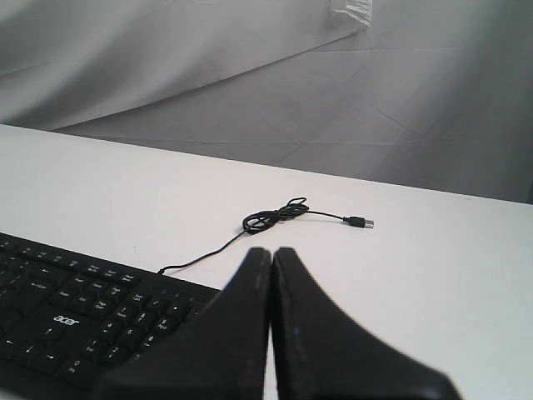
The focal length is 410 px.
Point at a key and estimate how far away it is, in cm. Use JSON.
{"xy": [130, 339], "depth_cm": 32.1}
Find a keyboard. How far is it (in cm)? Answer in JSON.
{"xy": [80, 316], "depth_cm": 34.1}
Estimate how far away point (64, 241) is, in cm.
47.5
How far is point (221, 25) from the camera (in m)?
1.099
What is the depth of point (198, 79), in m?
1.169
